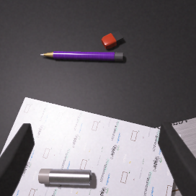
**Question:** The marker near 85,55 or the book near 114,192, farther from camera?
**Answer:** the marker

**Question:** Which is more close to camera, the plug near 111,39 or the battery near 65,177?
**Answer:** the battery

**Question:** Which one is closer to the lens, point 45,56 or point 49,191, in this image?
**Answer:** point 49,191

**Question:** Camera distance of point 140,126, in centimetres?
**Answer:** 27.5 centimetres

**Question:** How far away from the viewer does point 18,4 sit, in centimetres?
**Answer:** 42.0 centimetres

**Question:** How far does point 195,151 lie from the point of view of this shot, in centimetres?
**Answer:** 26.7 centimetres

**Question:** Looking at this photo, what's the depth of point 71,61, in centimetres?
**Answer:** 34.7 centimetres

